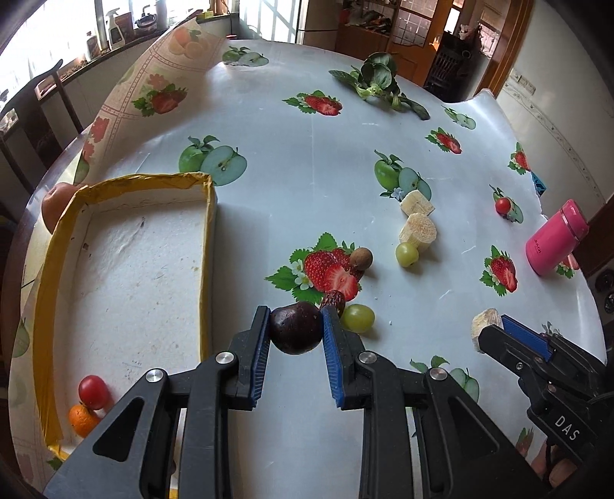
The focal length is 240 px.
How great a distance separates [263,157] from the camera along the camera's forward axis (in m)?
0.273

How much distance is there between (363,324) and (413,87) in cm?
53.9

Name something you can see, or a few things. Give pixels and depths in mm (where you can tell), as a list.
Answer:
- small orange (83, 420)
- cherry tomato (503, 205)
- red date (333, 298): 193 mm
- yellow-rimmed white tray (207, 238): 184 mm
- apple-like fruit (56, 204)
- dark plum (296, 326): 106 mm

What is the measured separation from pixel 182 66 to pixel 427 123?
47.6 cm

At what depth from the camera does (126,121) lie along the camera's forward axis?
25.9cm

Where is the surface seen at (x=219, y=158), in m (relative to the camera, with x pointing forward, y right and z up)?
(0.268, -0.095, 0.116)

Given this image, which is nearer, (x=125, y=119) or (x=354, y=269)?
(x=354, y=269)

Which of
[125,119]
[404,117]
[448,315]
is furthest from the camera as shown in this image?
[404,117]

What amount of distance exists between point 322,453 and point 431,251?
238mm

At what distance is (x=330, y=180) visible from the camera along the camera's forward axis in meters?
0.272

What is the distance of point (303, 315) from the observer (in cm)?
10.9

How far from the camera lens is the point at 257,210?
24.7 cm

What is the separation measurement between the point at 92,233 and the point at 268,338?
26.2cm

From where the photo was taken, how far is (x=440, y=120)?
1.246 ft

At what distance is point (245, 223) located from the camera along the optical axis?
239 mm

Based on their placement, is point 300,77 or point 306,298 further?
point 300,77

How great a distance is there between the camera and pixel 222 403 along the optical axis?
0.059 meters

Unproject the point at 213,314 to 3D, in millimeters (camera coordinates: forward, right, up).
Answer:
(192, -70, -54)
